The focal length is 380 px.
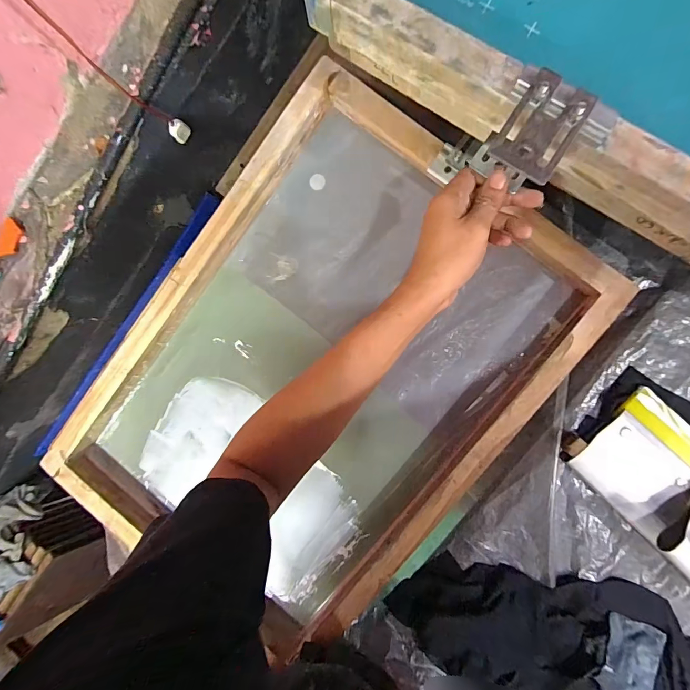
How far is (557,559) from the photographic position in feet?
1.570

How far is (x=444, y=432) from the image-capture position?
489mm

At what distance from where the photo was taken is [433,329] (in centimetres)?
48.9

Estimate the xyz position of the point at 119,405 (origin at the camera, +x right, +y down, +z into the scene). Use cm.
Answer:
(-32.5, 8.8, 54.5)

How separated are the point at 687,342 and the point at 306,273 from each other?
0.471 metres

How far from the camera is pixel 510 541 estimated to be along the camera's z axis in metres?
0.486

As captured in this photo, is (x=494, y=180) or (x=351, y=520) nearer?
(x=494, y=180)

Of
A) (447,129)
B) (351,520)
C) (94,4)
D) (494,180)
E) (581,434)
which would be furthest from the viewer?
(94,4)

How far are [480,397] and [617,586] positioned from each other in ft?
0.949

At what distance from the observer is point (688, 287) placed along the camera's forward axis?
0.447 m

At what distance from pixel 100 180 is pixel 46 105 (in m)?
0.130

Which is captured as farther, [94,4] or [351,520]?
[94,4]

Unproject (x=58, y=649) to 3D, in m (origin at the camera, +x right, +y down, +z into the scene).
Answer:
(-0.147, 0.156, 0.194)

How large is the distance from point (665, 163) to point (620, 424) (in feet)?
0.962

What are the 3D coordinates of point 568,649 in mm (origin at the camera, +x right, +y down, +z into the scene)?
(280, 382, 474)

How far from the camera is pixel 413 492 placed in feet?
1.629

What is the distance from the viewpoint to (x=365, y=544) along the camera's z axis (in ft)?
1.678

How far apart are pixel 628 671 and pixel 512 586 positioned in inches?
6.55

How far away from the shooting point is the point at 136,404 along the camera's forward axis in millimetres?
579

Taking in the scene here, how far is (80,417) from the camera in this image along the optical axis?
0.524m

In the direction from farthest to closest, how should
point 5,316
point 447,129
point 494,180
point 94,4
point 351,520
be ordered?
point 5,316 > point 94,4 > point 351,520 > point 447,129 > point 494,180

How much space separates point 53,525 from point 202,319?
100.3cm

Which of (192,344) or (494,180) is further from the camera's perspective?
(192,344)
